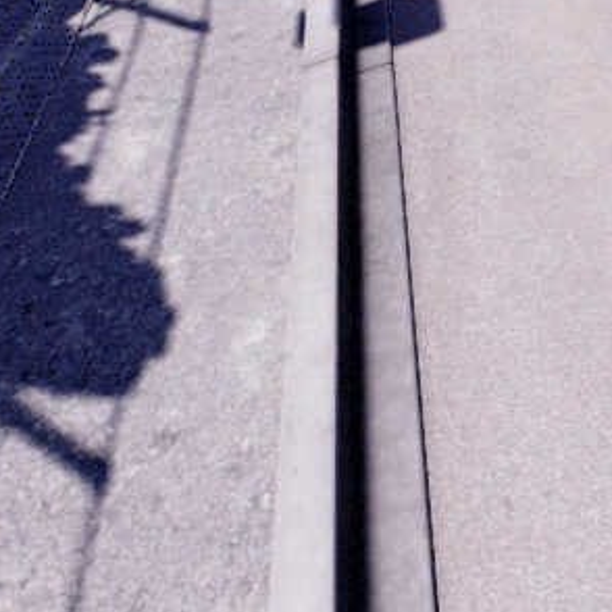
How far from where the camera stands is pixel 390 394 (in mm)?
3792

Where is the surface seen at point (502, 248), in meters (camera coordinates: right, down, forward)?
(1.25, -0.37, 4.03)

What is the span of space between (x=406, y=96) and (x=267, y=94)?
69.6 inches

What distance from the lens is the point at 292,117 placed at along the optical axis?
612 centimetres

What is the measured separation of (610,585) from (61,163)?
6.01 meters

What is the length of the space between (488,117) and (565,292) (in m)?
1.68

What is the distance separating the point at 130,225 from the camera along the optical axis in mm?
6143

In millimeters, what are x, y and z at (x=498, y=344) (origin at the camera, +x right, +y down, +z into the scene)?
(1110, 212, 3706)

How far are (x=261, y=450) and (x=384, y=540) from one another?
1.18 m

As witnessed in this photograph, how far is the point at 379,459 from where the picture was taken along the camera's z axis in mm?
3618

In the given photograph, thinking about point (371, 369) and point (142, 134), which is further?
point (142, 134)

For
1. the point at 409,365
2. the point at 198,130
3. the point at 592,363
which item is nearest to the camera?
the point at 592,363

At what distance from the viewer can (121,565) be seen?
4.38 metres

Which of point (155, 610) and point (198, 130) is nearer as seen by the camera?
point (155, 610)

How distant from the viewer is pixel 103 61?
7808mm

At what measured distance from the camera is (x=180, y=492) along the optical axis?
4.46 metres

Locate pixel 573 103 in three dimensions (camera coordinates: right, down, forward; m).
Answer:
(1.91, -1.45, 4.39)

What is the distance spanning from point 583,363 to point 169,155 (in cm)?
457

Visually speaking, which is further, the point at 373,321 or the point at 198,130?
the point at 198,130

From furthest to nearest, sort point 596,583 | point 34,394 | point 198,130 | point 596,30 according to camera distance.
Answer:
point 198,130 → point 34,394 → point 596,30 → point 596,583

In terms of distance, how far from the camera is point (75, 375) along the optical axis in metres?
5.34

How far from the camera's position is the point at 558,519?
10.1 ft

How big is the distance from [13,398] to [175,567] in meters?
1.96
